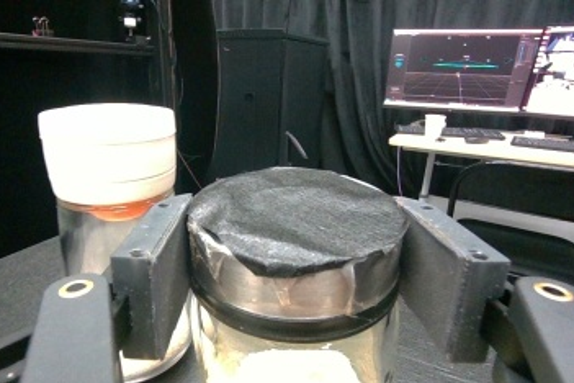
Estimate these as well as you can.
Distance to the camera of the monitor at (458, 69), compared with the black-lidded jar: farther.
The vertical direction in the picture that takes the black-lidded jar to the monitor is up.
Left/right direction to push the black-lidded jar to the monitor: right.
